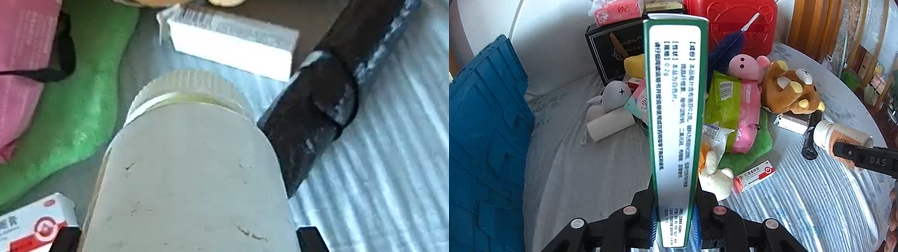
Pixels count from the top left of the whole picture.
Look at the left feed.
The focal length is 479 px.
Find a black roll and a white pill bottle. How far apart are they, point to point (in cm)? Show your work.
Black roll: pixel (346, 80), depth ≈ 22.9 cm
White pill bottle: pixel (190, 250), depth ≈ 8.2 cm
Offset across the image ≈ 8.8 cm
Depth offset = 22.9 - 8.2 = 14.7 cm
Total distance = sqrt(offset across the image^2 + depth offset^2) = sqrt(8.8^2 + 14.7^2) = 17.1 cm
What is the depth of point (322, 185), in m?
0.239
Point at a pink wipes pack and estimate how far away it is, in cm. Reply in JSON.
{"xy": [5, 33], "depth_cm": 23.8}
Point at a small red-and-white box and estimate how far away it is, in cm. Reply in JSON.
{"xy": [15, 240], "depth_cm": 23.2}
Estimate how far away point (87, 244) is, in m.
0.094
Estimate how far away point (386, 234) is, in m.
0.222
